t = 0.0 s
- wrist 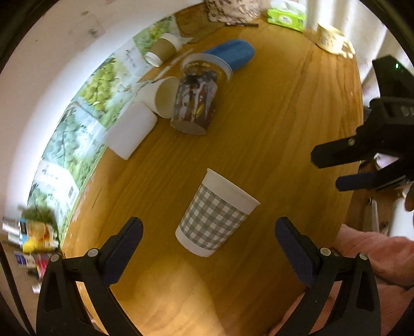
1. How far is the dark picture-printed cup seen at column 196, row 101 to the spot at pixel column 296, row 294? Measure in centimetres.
Best guess: 31.0 centimeters.
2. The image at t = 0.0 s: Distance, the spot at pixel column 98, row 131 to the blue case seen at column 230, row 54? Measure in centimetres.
My estimate is 33.9 centimeters.
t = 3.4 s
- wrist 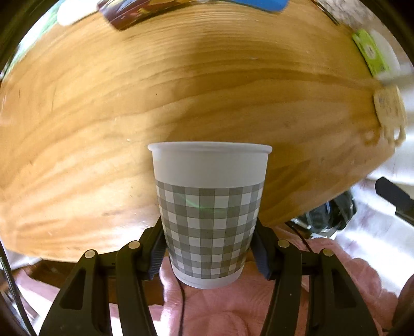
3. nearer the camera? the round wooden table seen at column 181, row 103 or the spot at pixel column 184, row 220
The spot at pixel column 184, row 220, it seems.
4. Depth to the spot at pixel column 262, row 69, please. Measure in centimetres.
About 14.2 centimeters from the camera.
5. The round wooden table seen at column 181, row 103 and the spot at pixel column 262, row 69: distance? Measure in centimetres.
About 9.9 centimeters, straight-line.
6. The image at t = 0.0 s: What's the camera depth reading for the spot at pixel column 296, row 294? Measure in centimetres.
Maybe 15.2 centimeters.
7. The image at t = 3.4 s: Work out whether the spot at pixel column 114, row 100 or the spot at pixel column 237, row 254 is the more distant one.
It's the spot at pixel column 114, row 100.
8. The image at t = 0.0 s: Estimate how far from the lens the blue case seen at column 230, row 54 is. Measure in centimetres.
The depth is 23.4 centimeters.
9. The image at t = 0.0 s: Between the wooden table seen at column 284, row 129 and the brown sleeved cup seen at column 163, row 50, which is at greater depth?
That would be the brown sleeved cup.
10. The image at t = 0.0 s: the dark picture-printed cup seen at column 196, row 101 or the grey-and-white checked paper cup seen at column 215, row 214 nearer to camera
Should be the grey-and-white checked paper cup.
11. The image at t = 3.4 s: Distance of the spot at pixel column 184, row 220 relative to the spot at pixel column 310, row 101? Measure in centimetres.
Roughly 19.6 centimeters in a straight line.
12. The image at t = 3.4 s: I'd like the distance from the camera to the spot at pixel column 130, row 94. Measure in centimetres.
12.8 centimeters or so.
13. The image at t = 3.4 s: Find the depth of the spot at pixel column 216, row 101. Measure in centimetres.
Maybe 13.9 centimeters.
